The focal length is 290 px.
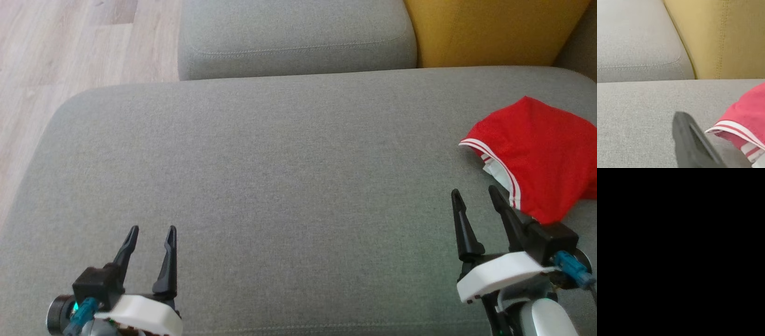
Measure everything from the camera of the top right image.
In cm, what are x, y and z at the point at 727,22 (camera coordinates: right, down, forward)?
(9.0, -12.4, 62.4)

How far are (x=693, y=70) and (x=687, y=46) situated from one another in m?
0.093

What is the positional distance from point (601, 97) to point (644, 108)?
78 millimetres

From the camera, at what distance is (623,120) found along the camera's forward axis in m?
0.378

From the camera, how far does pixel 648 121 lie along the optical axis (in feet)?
1.241

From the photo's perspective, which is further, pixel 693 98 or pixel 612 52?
pixel 612 52

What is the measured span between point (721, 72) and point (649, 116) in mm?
319

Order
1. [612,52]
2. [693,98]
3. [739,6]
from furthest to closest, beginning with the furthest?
1. [612,52]
2. [739,6]
3. [693,98]

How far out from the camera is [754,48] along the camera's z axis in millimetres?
641

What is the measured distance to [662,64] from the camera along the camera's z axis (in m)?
0.706

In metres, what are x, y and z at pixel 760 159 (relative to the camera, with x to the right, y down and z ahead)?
(0.070, 0.068, 0.277)

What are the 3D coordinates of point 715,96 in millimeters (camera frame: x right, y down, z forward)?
(50, 19, 457)

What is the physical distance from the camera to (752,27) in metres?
0.621

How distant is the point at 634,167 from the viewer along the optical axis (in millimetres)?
300

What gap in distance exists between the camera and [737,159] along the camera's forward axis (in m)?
0.326

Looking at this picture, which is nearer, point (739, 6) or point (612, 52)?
point (739, 6)

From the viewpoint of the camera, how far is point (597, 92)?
1.520ft

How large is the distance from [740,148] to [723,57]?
1.260 ft

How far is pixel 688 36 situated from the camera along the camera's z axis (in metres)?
0.835

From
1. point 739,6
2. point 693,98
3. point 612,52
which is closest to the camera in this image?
point 693,98

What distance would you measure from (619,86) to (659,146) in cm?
18.6

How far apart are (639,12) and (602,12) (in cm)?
13.5
